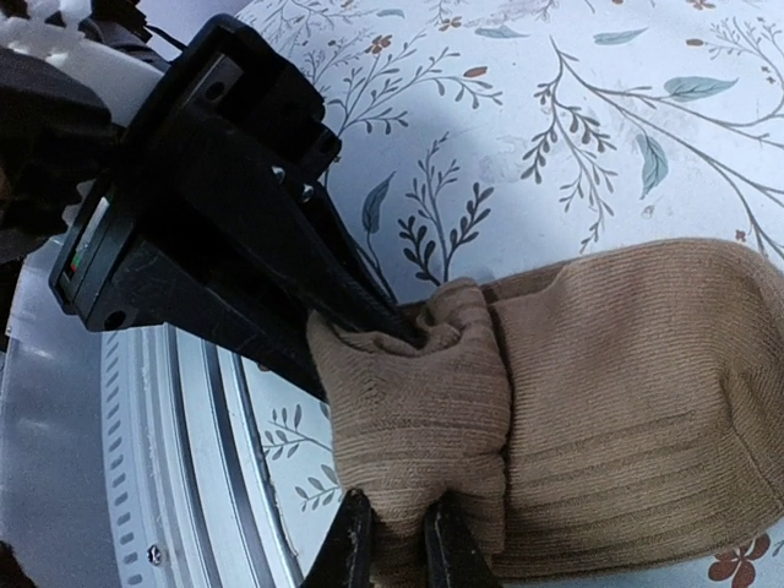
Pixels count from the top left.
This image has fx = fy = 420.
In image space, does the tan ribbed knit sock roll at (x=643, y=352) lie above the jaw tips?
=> yes
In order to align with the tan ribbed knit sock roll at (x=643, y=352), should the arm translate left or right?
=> right
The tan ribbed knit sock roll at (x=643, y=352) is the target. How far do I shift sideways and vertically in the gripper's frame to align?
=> right 57 millimeters, up 38 millimeters
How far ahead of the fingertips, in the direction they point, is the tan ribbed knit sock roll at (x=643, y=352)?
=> 8 millimeters
